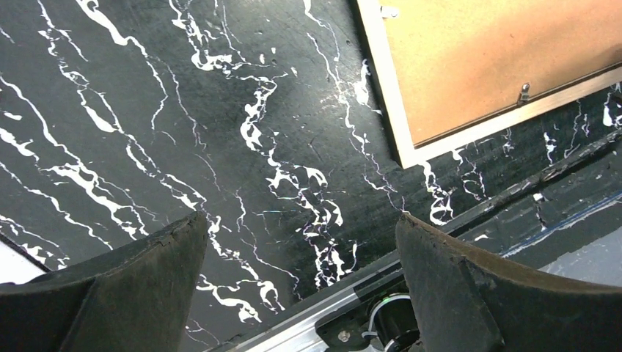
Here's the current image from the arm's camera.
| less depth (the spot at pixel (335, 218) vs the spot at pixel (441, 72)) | The spot at pixel (441, 72). |
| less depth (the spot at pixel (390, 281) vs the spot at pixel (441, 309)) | The spot at pixel (441, 309). |
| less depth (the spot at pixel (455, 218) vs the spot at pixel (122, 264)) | The spot at pixel (122, 264). |
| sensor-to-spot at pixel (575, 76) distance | 29.7 cm. |
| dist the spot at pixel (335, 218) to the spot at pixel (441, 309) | 24.0 cm. |
